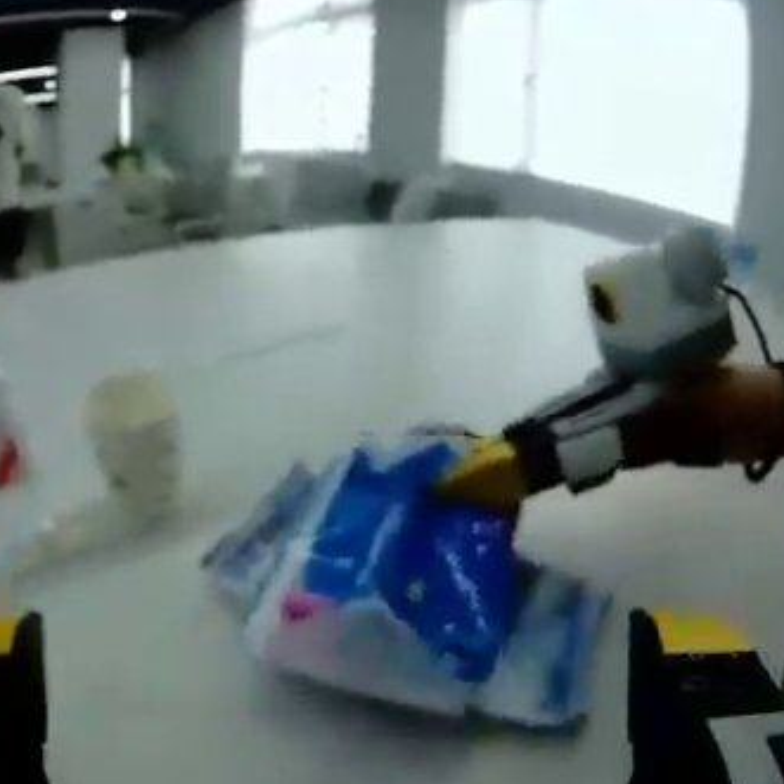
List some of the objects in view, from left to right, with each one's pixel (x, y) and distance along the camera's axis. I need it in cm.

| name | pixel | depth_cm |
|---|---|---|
| paper cup | [133, 420] | 29.0 |
| office chair | [195, 202] | 281.8 |
| office chair | [448, 207] | 277.1 |

